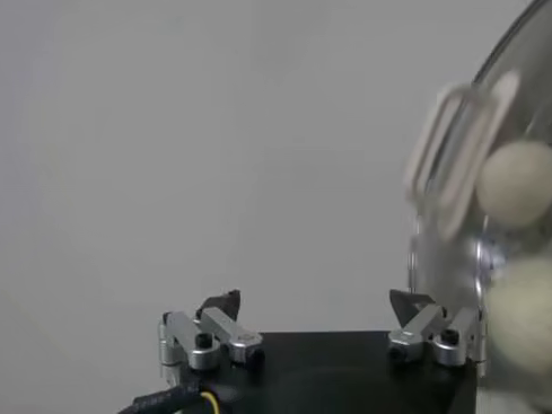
From the camera, how far is point 332,220? Round it. 56 cm
Determine whether point 44,387 is located at a distance greater than 100 cm from the camera. Return a boolean. false
What's the straight distance from point 41,81 over to point 44,387? Round it. 51 cm
Camera-to-point 9,44 range? Round it. 58 cm
distance camera point 97,319
Round it. 63 cm
Camera-to-point 57,217 range? Round it. 61 cm
how far is point 9,44 from point 55,161 in real life
Round it. 19 cm
Where along the depth axis is point 41,81, counting from the camera? Round it. 59 cm
